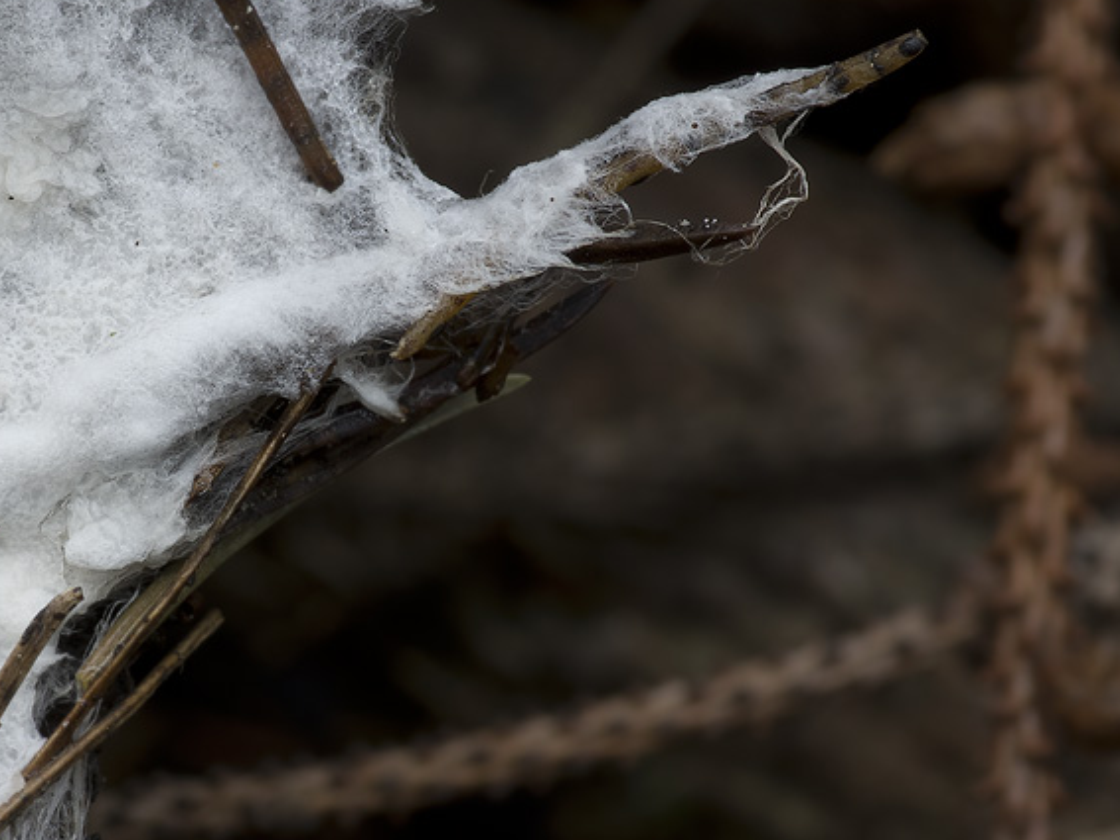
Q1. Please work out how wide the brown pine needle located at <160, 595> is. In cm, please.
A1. The brown pine needle located at <160, 595> measures 0.1cm across.

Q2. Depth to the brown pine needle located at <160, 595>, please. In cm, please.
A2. The estimated depth of the brown pine needle located at <160, 595> from the camera is 6.2cm.

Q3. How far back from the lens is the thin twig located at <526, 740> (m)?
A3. From where the picture was taken, the thin twig located at <526, 740> is about 0.083m away.

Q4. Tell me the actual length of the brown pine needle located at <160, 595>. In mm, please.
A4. The estimate for the length of the brown pine needle located at <160, 595> is 16mm.

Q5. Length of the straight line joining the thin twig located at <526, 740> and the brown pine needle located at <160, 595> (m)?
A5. The brown pine needle located at <160, 595> lies at a distance from the thin twig located at <526, 740> of about 0.026m.

